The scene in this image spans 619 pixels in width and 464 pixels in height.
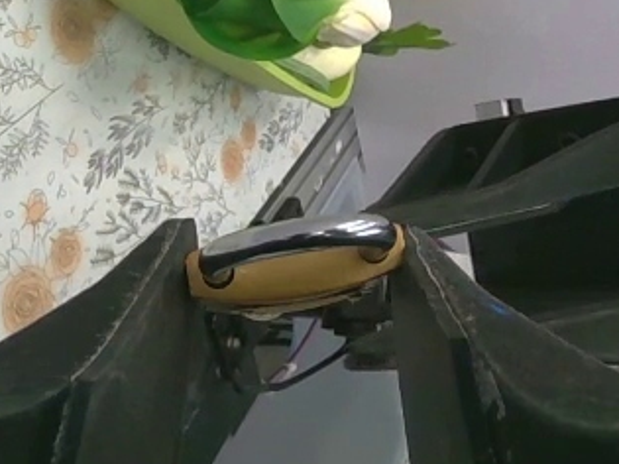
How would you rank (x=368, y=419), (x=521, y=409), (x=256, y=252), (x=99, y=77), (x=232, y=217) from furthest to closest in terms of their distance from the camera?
1. (x=232, y=217)
2. (x=99, y=77)
3. (x=256, y=252)
4. (x=368, y=419)
5. (x=521, y=409)

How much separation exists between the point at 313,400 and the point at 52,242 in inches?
17.27

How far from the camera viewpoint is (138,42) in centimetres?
54.0

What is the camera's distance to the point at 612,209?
216mm

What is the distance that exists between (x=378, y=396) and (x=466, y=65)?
0.818 meters

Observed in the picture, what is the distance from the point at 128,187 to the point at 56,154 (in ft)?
0.253

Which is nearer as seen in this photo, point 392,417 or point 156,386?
point 392,417

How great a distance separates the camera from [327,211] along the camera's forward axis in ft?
2.860

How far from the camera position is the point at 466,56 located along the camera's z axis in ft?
2.751

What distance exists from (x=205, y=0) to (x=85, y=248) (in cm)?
17.9

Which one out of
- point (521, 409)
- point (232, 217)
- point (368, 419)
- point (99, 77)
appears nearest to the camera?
point (521, 409)

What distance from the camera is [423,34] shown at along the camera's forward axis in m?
0.710

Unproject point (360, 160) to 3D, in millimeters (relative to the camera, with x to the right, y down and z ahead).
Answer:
(64, -91, 965)

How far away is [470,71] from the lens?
2.781 ft

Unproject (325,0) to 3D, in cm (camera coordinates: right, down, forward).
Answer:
(1.0, -15.1, 49.1)

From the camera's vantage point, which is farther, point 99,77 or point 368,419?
point 99,77

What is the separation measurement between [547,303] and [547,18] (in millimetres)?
660

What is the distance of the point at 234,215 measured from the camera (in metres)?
0.653

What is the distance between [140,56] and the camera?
1.781ft

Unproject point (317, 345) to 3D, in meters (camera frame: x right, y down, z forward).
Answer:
(0.009, 0.120, 0.852)

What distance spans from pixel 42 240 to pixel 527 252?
31.8 centimetres

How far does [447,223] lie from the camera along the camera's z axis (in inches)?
7.23

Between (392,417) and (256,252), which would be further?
(256,252)
